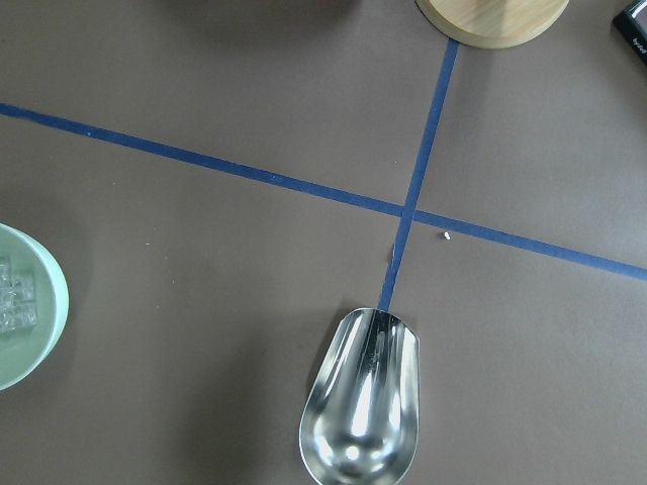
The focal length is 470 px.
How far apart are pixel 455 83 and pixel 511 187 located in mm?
104

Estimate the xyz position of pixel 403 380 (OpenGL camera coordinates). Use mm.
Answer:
(68, -120, -400)

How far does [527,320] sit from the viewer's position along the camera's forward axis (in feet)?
1.364

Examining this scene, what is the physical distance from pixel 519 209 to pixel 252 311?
0.828 ft

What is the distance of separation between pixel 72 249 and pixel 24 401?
140mm

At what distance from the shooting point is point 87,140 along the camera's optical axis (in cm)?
40.5

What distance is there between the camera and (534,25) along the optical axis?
0.401m

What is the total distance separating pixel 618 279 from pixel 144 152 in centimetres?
43.4

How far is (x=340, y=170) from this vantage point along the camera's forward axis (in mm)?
410

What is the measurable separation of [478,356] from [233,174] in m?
0.270

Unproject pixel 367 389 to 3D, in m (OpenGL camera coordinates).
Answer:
(0.036, -0.125, -0.395)

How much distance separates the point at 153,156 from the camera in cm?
40.7

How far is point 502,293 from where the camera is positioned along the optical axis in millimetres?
415

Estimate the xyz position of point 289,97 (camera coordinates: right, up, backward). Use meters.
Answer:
(-0.031, 0.125, -0.408)

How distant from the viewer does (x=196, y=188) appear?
408mm

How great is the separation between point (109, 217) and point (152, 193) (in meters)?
0.042

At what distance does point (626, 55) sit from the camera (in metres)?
0.413

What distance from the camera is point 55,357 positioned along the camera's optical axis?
1.337ft
